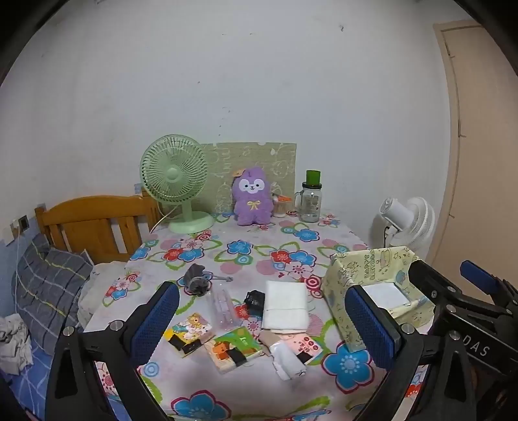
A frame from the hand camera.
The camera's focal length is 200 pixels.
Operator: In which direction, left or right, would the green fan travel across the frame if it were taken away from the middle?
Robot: left
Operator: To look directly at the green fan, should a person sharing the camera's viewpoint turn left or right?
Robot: left
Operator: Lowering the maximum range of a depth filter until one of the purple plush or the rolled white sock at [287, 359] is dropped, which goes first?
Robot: the purple plush
